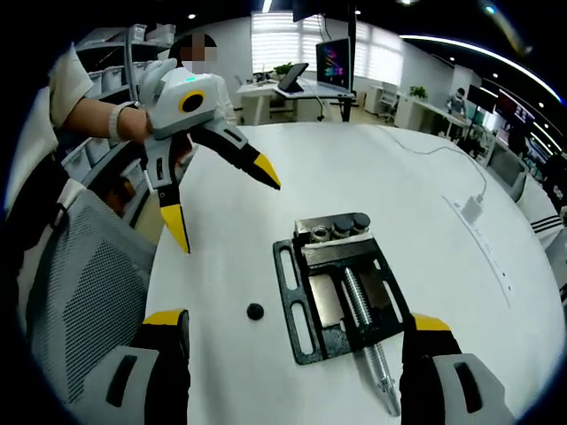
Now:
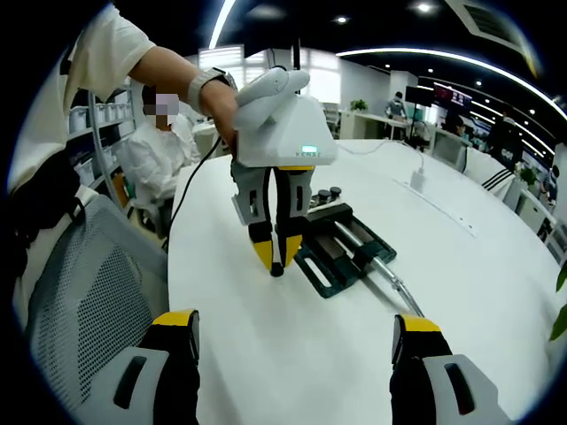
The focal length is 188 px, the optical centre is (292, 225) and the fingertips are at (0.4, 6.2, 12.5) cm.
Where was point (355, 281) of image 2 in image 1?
[344, 354]
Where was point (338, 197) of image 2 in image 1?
[364, 232]
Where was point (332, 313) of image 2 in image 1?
[302, 386]
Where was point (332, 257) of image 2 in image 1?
[322, 323]
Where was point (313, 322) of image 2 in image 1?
[275, 390]
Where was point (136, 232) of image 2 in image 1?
[123, 229]
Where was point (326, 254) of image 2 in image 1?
[317, 315]
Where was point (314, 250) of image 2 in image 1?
[308, 297]
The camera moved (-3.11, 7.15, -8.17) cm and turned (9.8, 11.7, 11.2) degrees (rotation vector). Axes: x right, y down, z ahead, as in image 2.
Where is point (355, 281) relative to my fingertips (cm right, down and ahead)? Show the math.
In image 1: (344, 354)
Lens distortion: too large to triangulate
Depth by eye: about 21.7 cm
Right of the camera: about 7.9 cm
Down from the camera: about 6.9 cm
From the fingertips = (right, down, depth) - fingertips = (7.9, 6.9, 21.7) - (0.4, 6.2, 12.5) = (7.5, 0.7, 9.2) cm
Between the fingers? no
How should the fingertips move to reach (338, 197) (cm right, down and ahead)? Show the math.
In image 1: (364, 232)
Lens distortion: small
Without the rotation = (364, 232) rotated by (-9.8, -11.7, -11.2) degrees = (327, 253)
Disparity in y = 253 - 197 = 56 px
Pixels from centre = 253 - 225 = 28 px
Depth = (focal length * move down - pixels from centre * move ahead) / disparity = (188 * 7.15 - 28 * (-8.17)) / 56 = (1344.2 - (-228.76)) / 56 = 1572.96 / 56 = 28.1 cm
Right of the camera: about 7.2 cm
Down from the camera: about -4.3 cm
From the fingertips = (right, down, depth) - fingertips = (7.2, -4.3, 28.1) - (0.4, 6.2, 12.5) = (6.8, -10.5, 15.6) cm
Between the fingers? no
